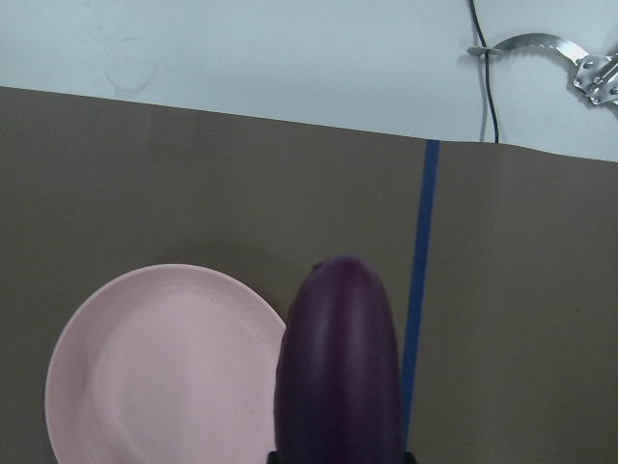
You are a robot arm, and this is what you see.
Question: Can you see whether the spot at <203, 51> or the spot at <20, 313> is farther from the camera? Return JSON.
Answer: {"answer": "spot at <203, 51>"}

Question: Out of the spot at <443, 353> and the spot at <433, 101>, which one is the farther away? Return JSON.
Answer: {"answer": "spot at <433, 101>"}

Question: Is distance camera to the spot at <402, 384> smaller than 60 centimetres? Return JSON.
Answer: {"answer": true}

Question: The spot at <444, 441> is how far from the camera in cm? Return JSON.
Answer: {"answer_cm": 33.9}

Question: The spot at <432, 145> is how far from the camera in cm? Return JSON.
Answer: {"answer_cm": 35.6}

